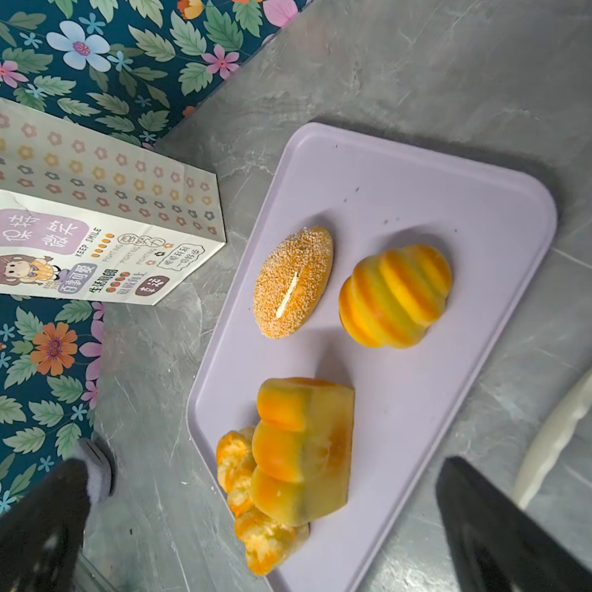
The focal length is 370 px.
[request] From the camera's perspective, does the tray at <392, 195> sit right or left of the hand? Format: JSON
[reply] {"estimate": "right"}
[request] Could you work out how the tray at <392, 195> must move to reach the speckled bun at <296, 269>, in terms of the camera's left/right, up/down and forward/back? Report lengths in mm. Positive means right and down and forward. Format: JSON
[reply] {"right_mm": -79, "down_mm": 59, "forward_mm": 11}
